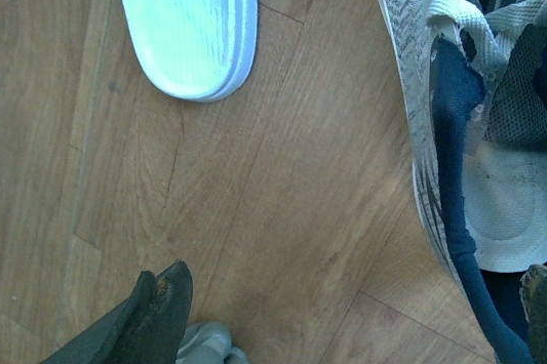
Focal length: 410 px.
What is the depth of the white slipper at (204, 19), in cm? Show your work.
True size ≈ 8.2 cm
Edges: (126, 19), (257, 19)
Size in pixels = 257 - 126 = 131 px
Depth = focal length × true size / size in pixels = 410 × 8.2 / 131 = 25.7 cm
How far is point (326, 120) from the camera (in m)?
0.255
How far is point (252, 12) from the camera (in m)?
0.242
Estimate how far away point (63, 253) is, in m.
0.373
